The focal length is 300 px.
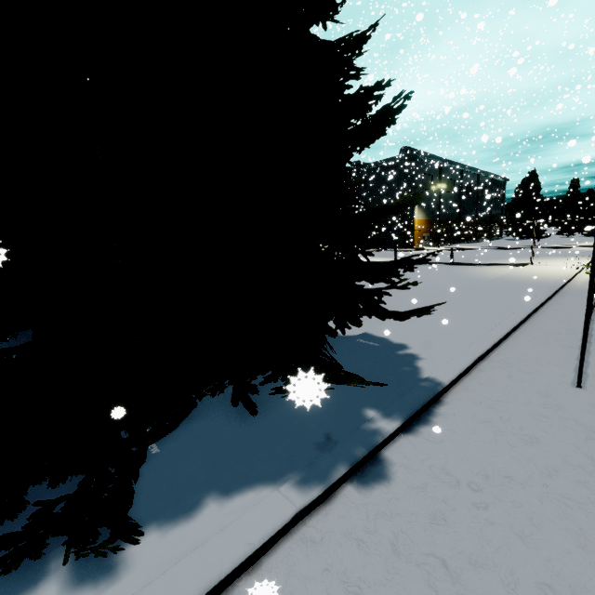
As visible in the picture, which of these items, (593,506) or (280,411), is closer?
(593,506)

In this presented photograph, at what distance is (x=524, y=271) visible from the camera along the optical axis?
1772 cm

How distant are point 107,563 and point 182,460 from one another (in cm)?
122

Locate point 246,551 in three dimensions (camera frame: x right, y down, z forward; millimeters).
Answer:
(-431, 2165, 2533)

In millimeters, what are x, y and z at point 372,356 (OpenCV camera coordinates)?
(1648, 1300, 6551)

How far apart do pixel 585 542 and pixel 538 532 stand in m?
0.33

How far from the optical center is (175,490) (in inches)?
128

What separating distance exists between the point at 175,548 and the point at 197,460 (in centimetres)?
110

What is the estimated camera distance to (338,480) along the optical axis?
3311mm

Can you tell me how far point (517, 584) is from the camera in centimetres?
233

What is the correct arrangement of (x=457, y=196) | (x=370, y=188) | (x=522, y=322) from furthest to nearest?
1. (x=457, y=196)
2. (x=370, y=188)
3. (x=522, y=322)

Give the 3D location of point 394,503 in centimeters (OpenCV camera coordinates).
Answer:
(101, 214, 309)

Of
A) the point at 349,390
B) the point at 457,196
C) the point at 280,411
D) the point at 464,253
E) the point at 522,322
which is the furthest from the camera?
the point at 457,196

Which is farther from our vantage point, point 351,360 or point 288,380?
point 351,360

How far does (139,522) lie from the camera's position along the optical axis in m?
2.89

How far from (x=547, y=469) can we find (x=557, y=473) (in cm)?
9

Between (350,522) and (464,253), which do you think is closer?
(350,522)

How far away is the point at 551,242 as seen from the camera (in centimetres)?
4753

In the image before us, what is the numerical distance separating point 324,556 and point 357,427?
1.68m

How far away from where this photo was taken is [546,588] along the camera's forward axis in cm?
229

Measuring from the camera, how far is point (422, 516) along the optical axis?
293 centimetres

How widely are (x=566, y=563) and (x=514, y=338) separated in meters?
6.09

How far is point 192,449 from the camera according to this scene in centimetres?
389
